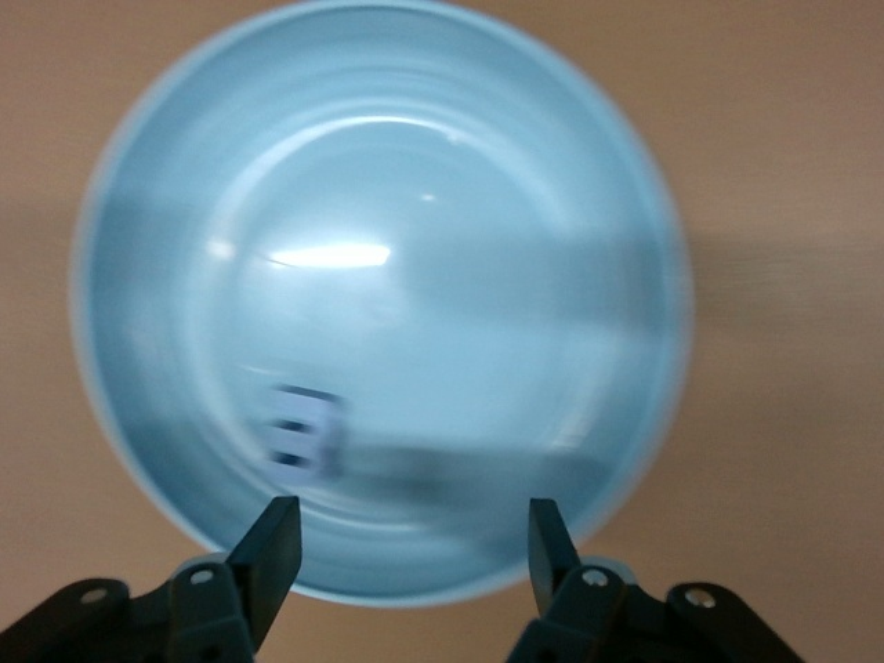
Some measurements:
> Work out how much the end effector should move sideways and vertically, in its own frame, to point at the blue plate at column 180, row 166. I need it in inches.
left by 3.1, up by 4.7
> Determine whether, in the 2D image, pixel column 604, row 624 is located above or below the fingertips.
below
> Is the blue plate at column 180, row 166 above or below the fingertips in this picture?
above
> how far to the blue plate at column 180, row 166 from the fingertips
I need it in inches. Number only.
5.7
